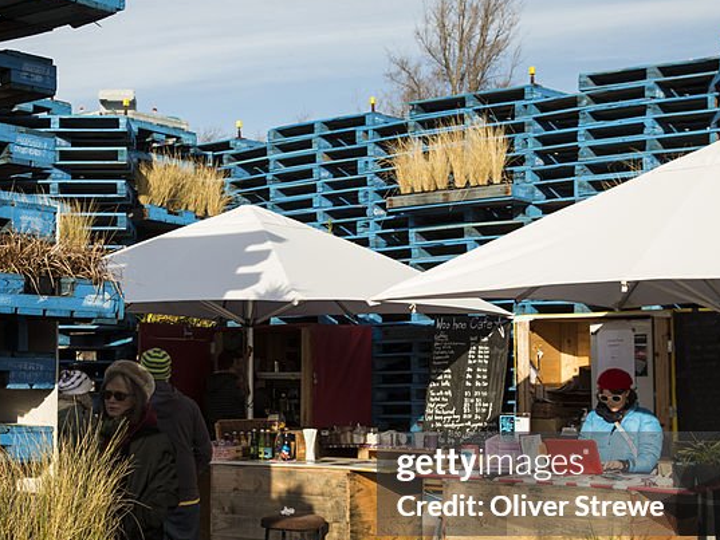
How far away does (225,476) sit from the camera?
30.2 ft

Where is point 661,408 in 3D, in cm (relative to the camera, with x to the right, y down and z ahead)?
(266, 123, 1107)

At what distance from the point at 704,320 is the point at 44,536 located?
759 centimetres

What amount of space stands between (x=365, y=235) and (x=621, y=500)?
21.0 feet

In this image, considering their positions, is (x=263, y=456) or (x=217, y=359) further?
(x=217, y=359)

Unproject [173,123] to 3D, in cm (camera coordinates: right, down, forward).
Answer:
(-303, -238, 1982)

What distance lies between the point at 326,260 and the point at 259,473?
7.43ft

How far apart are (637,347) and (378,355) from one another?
10.2 ft

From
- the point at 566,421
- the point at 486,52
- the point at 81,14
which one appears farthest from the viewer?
the point at 486,52

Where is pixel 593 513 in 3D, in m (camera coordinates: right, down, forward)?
(1.44, 1.51, 7.67)

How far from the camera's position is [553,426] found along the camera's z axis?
1175cm

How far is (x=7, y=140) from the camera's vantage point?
18.3 ft

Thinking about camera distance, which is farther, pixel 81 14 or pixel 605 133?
pixel 605 133

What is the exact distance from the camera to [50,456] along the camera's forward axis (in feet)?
17.2

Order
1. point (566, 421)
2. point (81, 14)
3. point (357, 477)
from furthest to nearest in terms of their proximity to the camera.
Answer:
point (566, 421), point (357, 477), point (81, 14)

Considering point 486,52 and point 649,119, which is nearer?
point 649,119

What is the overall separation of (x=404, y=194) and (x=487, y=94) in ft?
4.33

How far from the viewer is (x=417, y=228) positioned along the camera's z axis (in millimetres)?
12928

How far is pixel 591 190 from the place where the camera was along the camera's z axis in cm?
1205

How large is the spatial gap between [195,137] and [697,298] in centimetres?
816

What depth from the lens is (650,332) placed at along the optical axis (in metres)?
11.1

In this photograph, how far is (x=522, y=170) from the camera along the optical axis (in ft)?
40.5

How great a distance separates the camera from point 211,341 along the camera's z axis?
13607mm
